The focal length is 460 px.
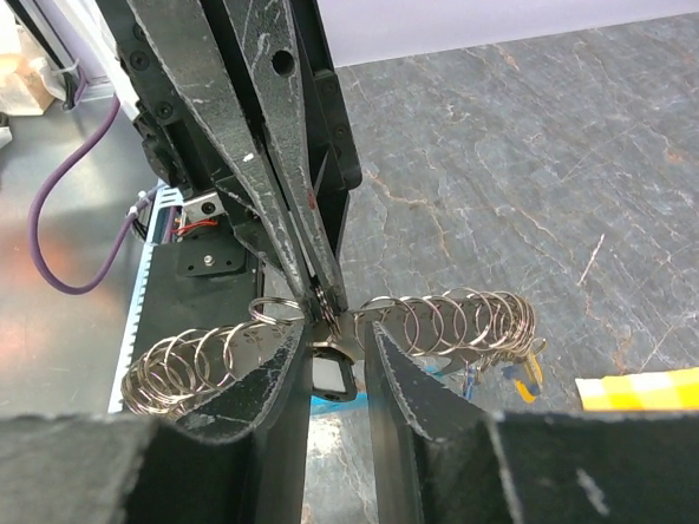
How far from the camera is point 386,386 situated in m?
0.094

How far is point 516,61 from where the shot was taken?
0.613 meters

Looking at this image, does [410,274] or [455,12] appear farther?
[455,12]

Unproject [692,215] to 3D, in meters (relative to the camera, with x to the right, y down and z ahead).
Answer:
(0.328, -0.045, 0.441)

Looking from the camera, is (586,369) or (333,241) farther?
(586,369)

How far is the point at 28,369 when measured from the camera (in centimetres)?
42.9

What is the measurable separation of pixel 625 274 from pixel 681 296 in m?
0.046

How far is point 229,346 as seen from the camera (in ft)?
0.611

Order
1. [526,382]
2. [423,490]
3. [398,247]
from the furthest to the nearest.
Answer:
[398,247]
[526,382]
[423,490]

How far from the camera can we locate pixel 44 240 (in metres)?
0.526

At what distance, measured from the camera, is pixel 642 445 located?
0.108 feet

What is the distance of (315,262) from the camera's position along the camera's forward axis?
0.139 meters

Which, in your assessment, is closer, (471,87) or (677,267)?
(677,267)

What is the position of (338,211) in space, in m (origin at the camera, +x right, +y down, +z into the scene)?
(-0.005, -0.020, 0.188)

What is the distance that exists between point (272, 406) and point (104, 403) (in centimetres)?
39.0

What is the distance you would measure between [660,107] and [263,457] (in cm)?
63.1

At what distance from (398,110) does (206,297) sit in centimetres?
33.1

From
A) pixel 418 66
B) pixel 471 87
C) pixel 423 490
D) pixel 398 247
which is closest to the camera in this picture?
pixel 423 490

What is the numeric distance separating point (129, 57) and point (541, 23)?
71.2cm

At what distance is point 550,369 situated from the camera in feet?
1.218

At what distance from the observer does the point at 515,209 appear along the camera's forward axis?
0.470 m

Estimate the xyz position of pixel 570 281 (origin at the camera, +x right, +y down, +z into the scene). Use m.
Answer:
(0.199, 0.018, 0.415)

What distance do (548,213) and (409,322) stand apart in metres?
0.334
